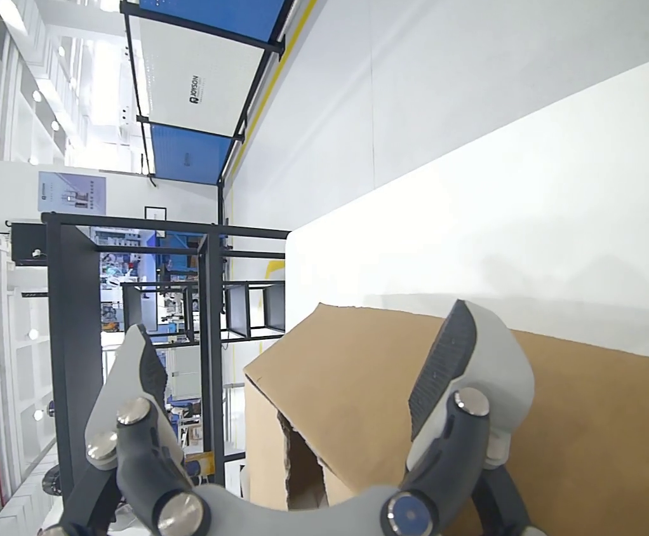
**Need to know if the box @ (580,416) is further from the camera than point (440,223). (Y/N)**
N

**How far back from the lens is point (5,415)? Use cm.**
375.1 cm

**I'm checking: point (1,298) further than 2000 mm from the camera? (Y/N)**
Y

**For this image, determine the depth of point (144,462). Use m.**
0.061 m

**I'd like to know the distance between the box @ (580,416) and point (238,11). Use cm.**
287.7 cm

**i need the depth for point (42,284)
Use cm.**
410.1 cm

